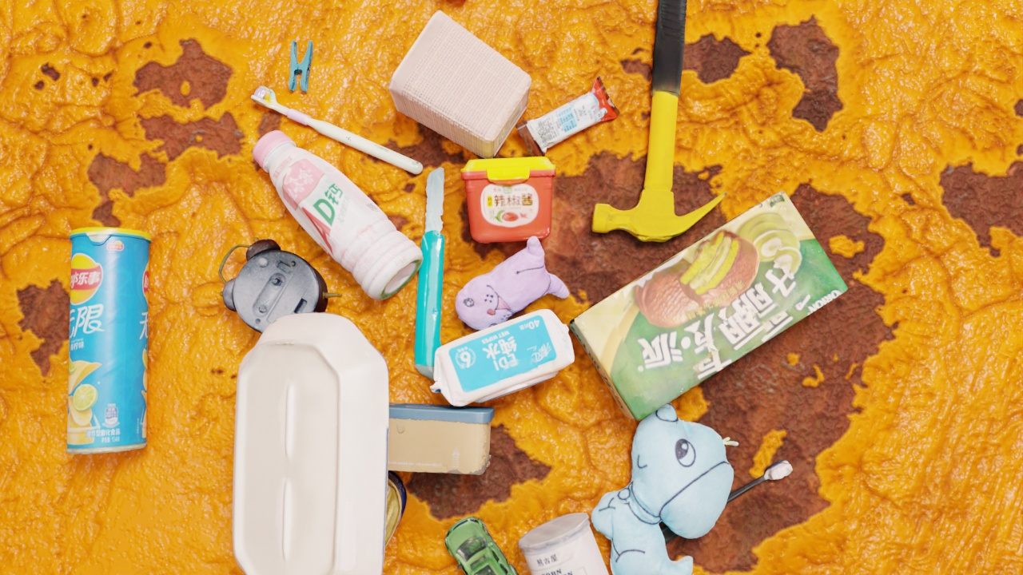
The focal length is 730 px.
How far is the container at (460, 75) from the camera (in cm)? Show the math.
Opposite edges: (407, 52), (515, 125)
Real size across the line of sight ≈ 12.7 cm
Size in pixels = √((515 − 407)² + (125 − 52)²) = 130 px
Depth = focal length × real size ÷ size in pixels = 730 × 12.7 ÷ 130 = 71.3 cm
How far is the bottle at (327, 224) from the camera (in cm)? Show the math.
Opposite edges: (262, 137), (406, 283)
Real size across the line of sight ≈ 20.2 cm
Size in pixels = √((406 − 262)² + (283 − 137)²) = 205 px
Depth = focal length × real size ÷ size in pixels = 730 × 20.2 ÷ 205 = 71.9 cm
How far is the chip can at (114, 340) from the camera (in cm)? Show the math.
Opposite edges: (109, 227), (105, 451)
Real size across the line of sight ≈ 21.7 cm
Size in pixels = √((109 − 105)² + (451 − 227)²) = 224 px
Depth = focal length × real size ÷ size in pixels = 730 × 21.7 ÷ 224 = 70.7 cm
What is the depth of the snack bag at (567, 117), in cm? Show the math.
Opposite edges: (527, 145), (609, 97)
Real size across the line of sight ≈ 9.7 cm
Size in pixels = √((609 − 527)² + (145 − 97)²) = 95 px
Depth = focal length × real size ÷ size in pixels = 730 × 9.7 ÷ 95 = 74.5 cm
